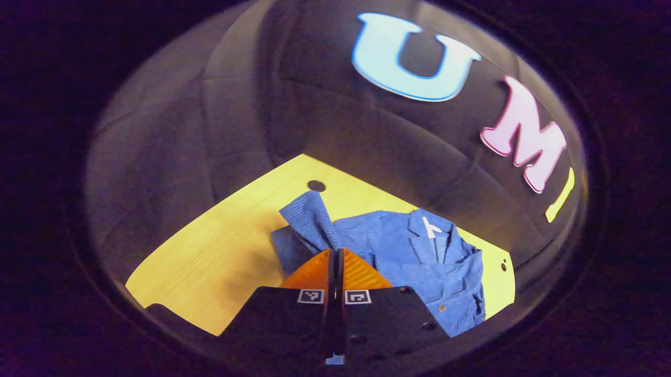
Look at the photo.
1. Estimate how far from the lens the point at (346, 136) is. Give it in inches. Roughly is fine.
15 inches
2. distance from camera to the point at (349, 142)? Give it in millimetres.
399 millimetres
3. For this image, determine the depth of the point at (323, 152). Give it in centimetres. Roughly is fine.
45 centimetres
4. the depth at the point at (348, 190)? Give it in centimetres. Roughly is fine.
45 centimetres
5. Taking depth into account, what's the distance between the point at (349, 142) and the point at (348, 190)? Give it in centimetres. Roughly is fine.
14 centimetres
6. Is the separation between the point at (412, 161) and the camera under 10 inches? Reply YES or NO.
NO
